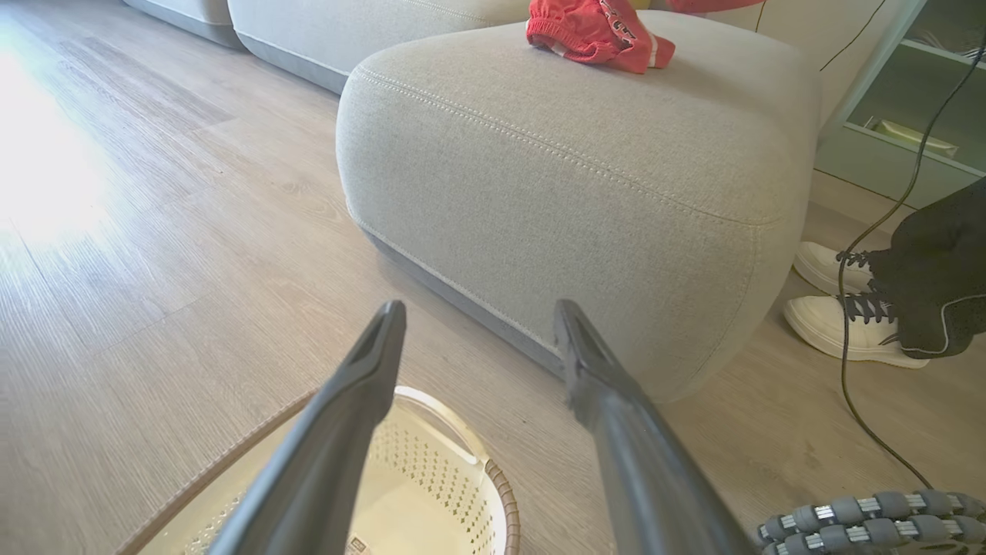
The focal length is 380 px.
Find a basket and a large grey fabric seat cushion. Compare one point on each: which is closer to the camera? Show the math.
Basket: at (436, 503), depth ~ 41.0 cm
Large grey fabric seat cushion: at (597, 186), depth ~ 34.2 cm
Compare the depths: 34.2 < 41.0
Closer: large grey fabric seat cushion
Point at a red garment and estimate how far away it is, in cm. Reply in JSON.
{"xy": [594, 31], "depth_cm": 43.5}
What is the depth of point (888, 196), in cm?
119.3
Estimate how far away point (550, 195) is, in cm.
36.6
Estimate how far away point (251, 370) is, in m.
0.517
